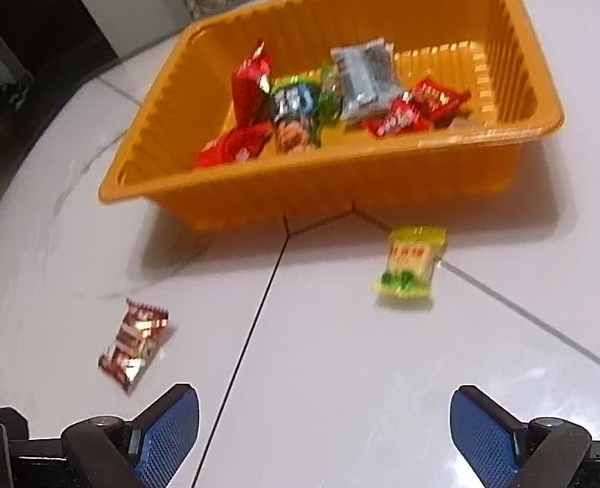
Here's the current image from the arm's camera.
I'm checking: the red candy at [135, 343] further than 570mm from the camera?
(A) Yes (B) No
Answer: (B) No
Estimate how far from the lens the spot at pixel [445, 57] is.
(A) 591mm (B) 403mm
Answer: (B) 403mm
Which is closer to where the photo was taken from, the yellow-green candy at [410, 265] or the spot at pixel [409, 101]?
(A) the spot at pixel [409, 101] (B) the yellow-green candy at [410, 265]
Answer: (B) the yellow-green candy at [410, 265]
